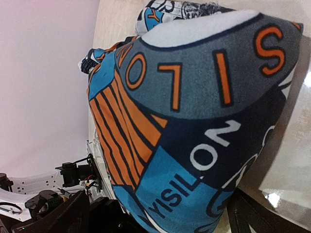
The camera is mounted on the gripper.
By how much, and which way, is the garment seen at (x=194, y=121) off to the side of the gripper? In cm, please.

right by 1.4

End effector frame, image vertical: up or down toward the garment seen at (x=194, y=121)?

up

